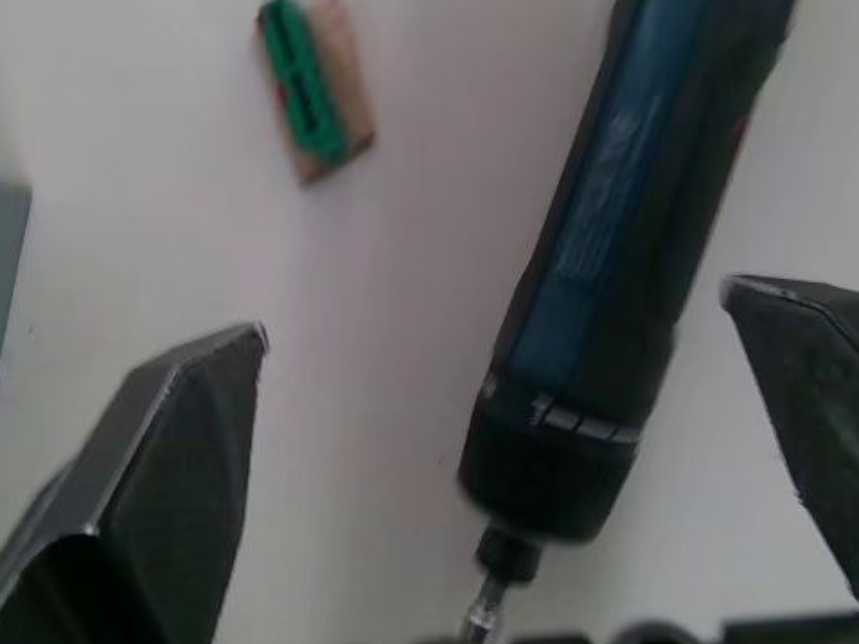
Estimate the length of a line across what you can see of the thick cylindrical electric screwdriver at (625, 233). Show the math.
Actual size ≈ 3.1 cm
Edges: (551, 207), (699, 259)
Apparent size = sqrt((699 - 551)^2 + (259 - 207)^2) = 157 px
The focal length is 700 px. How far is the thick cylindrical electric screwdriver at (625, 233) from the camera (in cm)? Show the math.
Depth = focal length * actual size / apparent size = 700 * 3.1 / 157 = 13.8 cm
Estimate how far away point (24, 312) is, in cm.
22.4
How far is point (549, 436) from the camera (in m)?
0.129
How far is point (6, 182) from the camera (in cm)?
22.5
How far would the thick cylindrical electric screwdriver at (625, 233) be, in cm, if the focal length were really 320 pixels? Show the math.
Depth = focal length * actual size / apparent size = 320 * 3.1 / 157 = 6.3 cm
